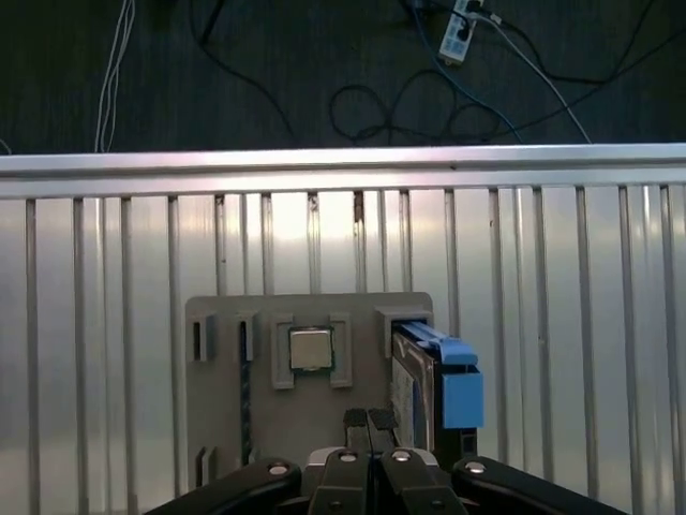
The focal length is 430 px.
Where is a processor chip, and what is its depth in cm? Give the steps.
Position in the image: (311, 350)
Edge pixels: (310, 327), (311, 371)
Size in the image = √((311 − 310)² + (371 − 327)²) = 44 px
Real size ≈ 3.6 cm
Distance = focal length × real size / size in the image = 430 × 3.6 / 44 = 35.2 cm
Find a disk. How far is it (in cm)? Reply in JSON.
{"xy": [411, 377], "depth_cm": 25.6}
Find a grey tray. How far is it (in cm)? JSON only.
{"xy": [299, 425], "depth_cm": 35.3}
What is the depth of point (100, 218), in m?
0.362
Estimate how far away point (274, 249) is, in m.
0.367
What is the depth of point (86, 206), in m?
0.361
